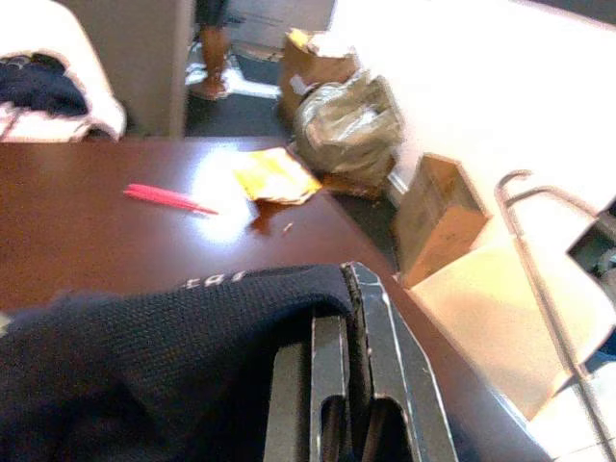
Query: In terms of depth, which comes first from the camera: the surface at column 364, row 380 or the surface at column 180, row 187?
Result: surface at column 364, row 380
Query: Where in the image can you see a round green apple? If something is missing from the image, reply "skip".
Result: skip
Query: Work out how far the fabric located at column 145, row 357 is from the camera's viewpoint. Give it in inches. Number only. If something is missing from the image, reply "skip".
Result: 2.8
